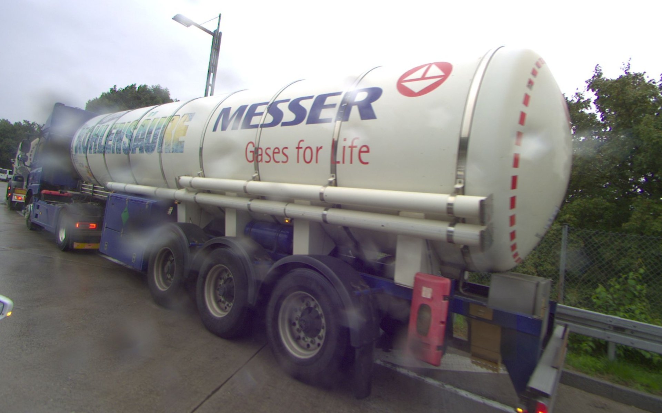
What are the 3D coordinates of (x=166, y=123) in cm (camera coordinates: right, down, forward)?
(-272, -146, 556)

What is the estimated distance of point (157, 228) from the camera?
209 inches

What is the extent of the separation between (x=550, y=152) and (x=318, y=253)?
2.32m

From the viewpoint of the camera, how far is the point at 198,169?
478 centimetres

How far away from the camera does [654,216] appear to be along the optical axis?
755cm

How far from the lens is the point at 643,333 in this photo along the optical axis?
3.99 metres

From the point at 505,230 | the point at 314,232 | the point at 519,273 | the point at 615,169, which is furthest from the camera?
the point at 615,169

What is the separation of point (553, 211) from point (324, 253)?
86.7 inches

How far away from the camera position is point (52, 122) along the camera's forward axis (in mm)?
9425

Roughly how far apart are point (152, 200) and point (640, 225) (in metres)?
9.87

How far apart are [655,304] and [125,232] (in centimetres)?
1122

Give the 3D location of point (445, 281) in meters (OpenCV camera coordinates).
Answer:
(1.41, 0.78, 4.22)

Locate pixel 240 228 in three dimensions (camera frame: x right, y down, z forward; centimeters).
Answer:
(-120, 16, 445)

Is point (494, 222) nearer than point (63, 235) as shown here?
Yes

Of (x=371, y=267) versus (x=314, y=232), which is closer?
(x=314, y=232)

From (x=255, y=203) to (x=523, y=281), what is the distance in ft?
9.32

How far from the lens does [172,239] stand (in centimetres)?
497

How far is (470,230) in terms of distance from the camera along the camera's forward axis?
2.41m

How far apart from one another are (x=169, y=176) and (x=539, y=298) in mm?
5131

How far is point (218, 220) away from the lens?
6.36 m

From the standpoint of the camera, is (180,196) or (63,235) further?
(63,235)

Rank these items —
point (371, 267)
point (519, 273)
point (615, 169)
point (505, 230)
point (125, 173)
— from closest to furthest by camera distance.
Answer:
point (505, 230) < point (519, 273) < point (371, 267) < point (125, 173) < point (615, 169)

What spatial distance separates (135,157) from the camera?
6083 mm
